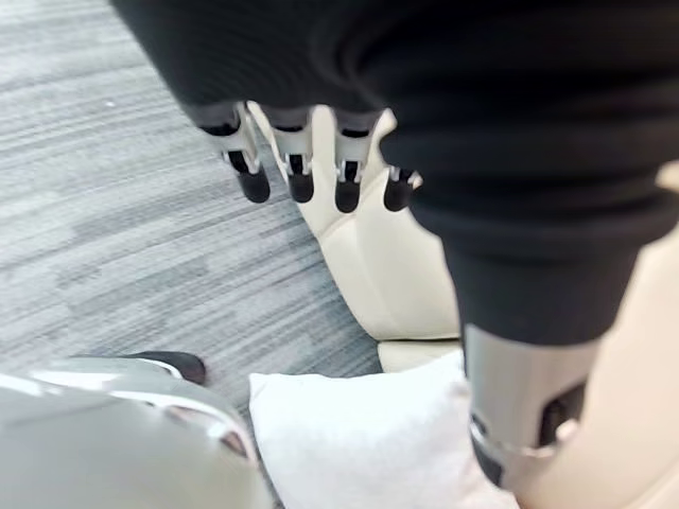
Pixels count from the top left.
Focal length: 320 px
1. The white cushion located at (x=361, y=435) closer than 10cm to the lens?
nope
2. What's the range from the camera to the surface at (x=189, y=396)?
19.5cm
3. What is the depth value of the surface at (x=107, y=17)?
56.0cm
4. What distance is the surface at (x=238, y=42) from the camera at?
5.3cm
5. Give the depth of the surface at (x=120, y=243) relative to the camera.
50.3cm
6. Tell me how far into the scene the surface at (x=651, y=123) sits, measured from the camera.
3.8cm
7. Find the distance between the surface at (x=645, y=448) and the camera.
29.0cm
